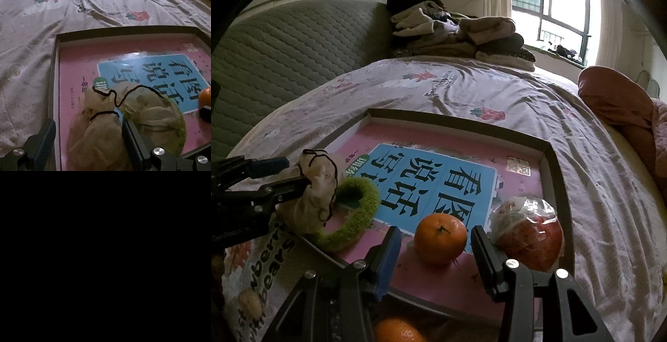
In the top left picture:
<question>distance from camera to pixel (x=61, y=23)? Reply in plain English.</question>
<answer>I'd say 0.311 metres.</answer>
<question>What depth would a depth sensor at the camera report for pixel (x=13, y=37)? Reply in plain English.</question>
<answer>Around 0.277 metres.</answer>
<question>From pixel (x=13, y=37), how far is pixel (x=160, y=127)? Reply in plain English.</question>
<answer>Approximately 0.323 metres.</answer>
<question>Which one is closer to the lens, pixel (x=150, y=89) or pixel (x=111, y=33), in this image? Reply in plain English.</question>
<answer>Closer: pixel (x=150, y=89)</answer>
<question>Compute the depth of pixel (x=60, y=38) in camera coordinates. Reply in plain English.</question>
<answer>Looks like 0.244 metres.</answer>
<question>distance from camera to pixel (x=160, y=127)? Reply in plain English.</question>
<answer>About 0.115 metres.</answer>
